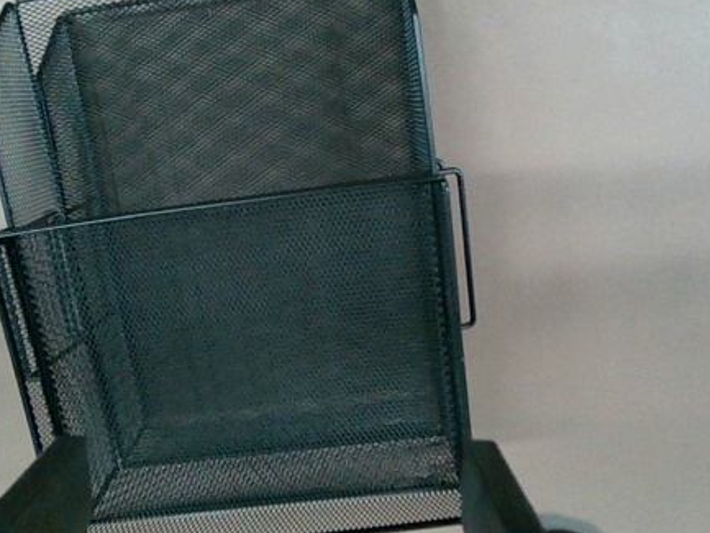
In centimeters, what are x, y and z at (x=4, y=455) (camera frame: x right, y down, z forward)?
(-29.5, 15.9, 52.8)

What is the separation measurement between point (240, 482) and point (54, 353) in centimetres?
15.2

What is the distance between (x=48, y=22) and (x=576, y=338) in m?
0.445

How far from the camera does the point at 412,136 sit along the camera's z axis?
460mm

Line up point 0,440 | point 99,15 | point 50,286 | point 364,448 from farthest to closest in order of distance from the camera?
point 0,440 → point 364,448 → point 99,15 → point 50,286

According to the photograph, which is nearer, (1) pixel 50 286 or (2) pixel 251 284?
(1) pixel 50 286

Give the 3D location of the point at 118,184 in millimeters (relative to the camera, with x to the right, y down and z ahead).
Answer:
(-179, -62, 468)

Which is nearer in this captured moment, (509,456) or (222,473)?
(222,473)

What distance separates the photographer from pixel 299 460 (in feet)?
1.547

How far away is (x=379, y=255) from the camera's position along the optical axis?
47.5 centimetres

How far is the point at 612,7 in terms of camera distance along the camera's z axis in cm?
44.2

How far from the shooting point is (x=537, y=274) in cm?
49.1

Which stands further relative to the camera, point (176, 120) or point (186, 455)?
point (186, 455)

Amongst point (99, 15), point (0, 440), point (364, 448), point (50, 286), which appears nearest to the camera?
point (50, 286)

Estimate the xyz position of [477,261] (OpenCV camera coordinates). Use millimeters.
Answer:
(93, -4, 488)

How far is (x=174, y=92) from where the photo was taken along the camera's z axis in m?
0.451

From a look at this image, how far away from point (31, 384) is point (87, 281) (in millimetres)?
88

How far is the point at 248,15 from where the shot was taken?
0.437 m

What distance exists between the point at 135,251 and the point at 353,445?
0.726 ft

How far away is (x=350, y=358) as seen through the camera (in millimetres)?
496

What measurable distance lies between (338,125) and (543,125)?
14.9cm

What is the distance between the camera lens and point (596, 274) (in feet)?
1.614

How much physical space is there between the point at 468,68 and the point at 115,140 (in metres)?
0.264
